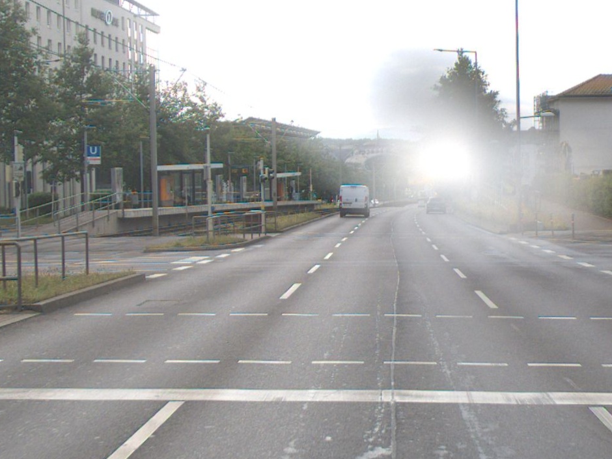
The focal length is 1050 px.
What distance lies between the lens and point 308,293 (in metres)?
17.3

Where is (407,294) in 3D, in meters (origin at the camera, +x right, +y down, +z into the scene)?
(1.66, 1.01, 17.11)

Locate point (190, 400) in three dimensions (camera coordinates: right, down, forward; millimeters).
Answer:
(-883, 1251, 8283)

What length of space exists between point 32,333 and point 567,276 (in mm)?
12189

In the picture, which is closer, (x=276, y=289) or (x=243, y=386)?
(x=243, y=386)

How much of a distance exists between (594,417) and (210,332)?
593 centimetres

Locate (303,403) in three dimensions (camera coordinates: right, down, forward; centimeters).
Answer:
(-1, 125, 801)

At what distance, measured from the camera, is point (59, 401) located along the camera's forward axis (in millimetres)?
8196

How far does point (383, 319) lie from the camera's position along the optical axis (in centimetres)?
1353

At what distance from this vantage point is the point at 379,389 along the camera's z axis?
28.2 feet

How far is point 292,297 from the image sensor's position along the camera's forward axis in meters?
16.7

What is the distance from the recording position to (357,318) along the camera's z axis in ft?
44.9

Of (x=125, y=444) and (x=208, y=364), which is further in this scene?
(x=208, y=364)

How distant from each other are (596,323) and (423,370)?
4.34 metres

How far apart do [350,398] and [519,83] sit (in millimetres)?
39130

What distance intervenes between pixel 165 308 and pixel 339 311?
255cm

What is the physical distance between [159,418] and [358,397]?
161 cm

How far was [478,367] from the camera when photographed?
31.8 ft

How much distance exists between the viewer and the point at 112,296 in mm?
17077

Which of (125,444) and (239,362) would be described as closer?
(125,444)

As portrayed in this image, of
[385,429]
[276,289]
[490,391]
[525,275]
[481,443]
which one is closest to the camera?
[481,443]

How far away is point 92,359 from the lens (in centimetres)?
1038

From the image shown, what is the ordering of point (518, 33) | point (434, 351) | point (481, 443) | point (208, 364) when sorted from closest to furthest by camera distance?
point (481, 443), point (208, 364), point (434, 351), point (518, 33)
